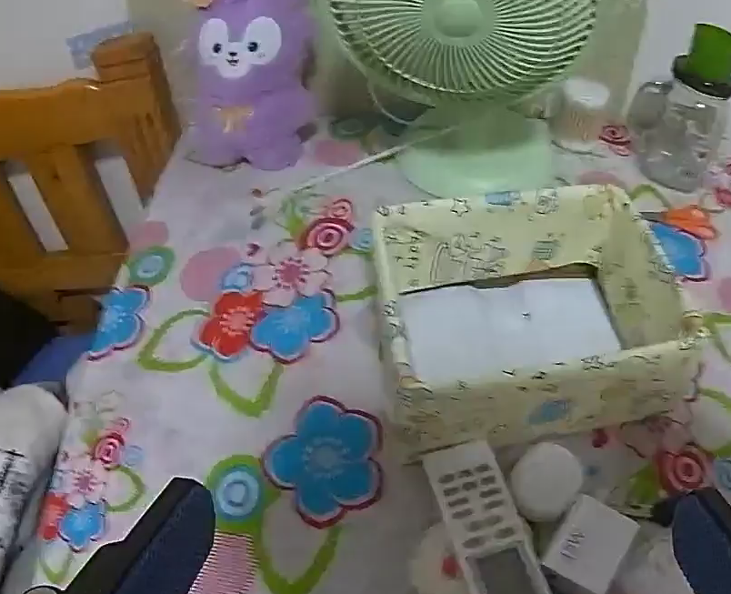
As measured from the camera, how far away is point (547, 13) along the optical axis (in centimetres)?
34.4

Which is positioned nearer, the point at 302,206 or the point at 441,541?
the point at 441,541

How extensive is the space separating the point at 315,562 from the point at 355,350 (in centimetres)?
16.7

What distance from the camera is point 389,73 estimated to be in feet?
1.416

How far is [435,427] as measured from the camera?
32.7 cm

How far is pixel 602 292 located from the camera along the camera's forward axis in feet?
1.466

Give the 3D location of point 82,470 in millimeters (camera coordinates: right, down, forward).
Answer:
(-222, 128, 376)

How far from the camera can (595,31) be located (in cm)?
37.2

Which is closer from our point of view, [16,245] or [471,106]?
[471,106]

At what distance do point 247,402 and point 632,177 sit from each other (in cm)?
46.6

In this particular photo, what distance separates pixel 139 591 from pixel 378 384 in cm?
33.7

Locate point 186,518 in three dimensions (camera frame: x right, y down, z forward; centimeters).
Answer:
(-3.7, 4.3, 10.1)

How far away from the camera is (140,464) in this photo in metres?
0.379

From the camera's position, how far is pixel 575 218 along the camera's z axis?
1.348ft

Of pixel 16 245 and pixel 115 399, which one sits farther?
pixel 16 245

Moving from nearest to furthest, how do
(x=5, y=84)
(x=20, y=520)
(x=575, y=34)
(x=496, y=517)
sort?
(x=496, y=517) → (x=575, y=34) → (x=20, y=520) → (x=5, y=84)

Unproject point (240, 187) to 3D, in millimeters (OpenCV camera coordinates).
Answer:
(-135, -116, 582)

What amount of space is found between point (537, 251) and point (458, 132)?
19.3 centimetres

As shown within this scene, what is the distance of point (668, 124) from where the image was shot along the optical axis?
504 millimetres

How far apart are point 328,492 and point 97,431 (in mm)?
194

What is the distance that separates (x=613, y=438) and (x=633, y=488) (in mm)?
42

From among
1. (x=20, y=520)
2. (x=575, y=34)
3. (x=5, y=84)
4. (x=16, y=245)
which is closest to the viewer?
(x=575, y=34)

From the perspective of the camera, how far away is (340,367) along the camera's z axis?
0.425m
